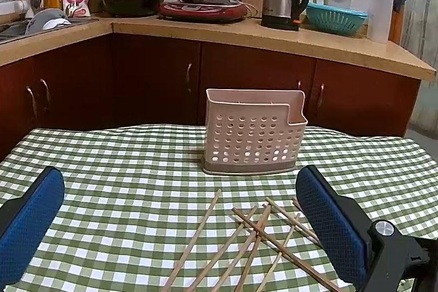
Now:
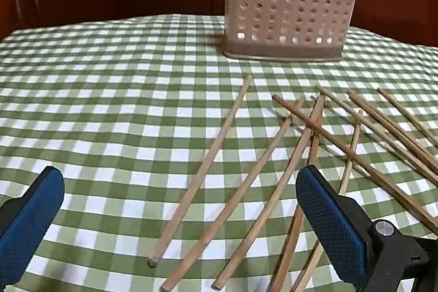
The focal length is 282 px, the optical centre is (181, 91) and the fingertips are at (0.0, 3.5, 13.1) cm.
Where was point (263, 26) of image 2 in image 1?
[231, 152]
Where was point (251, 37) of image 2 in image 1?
[223, 160]
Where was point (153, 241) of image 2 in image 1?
out of view
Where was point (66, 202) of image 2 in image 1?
[100, 274]
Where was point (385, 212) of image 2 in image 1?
[302, 284]
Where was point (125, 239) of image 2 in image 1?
out of view
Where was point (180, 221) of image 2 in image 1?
[169, 287]
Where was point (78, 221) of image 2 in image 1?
[109, 286]
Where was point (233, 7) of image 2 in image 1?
[209, 138]
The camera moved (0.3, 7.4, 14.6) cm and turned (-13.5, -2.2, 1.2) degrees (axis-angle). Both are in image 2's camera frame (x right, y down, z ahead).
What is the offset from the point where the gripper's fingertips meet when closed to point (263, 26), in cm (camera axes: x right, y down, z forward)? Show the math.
Same point in image 1: (231, 152)
Lens distortion: too large to triangulate
Depth by eye ≈ 34.3 cm
Right of the camera ≈ 10.5 cm
Down from the camera ≈ -8.3 cm
Offset = (right, down, depth) - fingertips = (10.5, -8.3, 34.3) - (0.0, 3.5, 13.1) = (10.5, -11.8, 21.2) cm
Between the fingers? no
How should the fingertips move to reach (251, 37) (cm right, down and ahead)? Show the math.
Same point in image 1: (223, 160)
Lens distortion: too large to triangulate
Depth by eye ≈ 35.5 cm
Right of the camera ≈ 9.2 cm
Down from the camera ≈ -7.0 cm
Offset = (right, down, depth) - fingertips = (9.2, -7.0, 35.5) - (0.0, 3.5, 13.1) = (9.2, -10.5, 22.4) cm
Between the fingers? no
